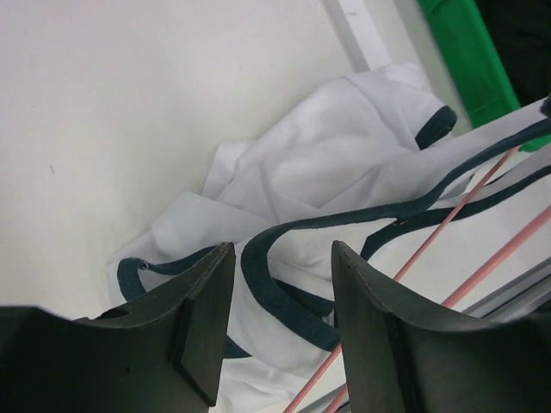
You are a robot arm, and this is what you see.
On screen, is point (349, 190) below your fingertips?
No.
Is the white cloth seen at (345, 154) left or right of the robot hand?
Hmm, right.
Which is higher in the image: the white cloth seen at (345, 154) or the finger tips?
In the image, the white cloth seen at (345, 154) appears higher than the finger tips.
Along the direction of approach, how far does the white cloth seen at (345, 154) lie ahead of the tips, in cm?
Looks like 11.7 cm.
